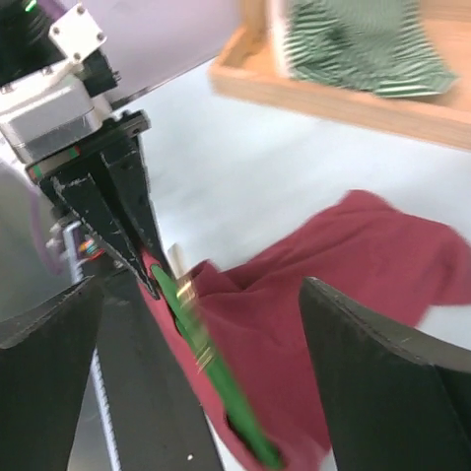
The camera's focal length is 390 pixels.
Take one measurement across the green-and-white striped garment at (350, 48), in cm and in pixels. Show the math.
True size ≈ 20.2 cm
Edges: (285, 48), (433, 48)
Size in the image = 433 - 285 = 148 px
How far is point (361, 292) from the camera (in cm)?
42.1
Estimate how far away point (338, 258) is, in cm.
43.7
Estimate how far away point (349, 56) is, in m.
0.514
